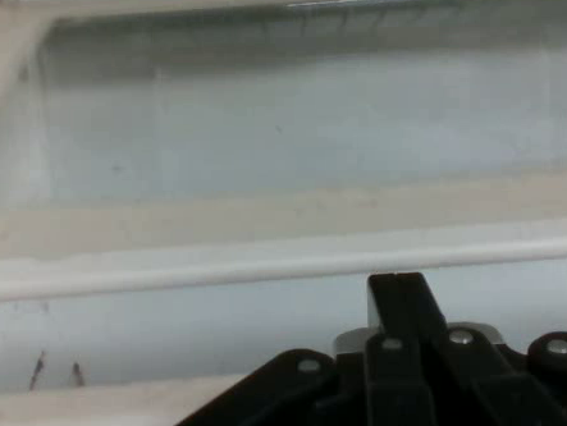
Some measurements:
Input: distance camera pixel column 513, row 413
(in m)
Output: 0.114 m
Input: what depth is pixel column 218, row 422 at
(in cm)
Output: 12.3 cm
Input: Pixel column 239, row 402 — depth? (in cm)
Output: 12.9 cm
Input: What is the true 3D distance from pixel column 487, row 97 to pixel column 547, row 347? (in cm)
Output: 24.5 cm
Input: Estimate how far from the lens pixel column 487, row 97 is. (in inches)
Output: 14.6 in
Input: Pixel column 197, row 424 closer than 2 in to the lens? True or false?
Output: false
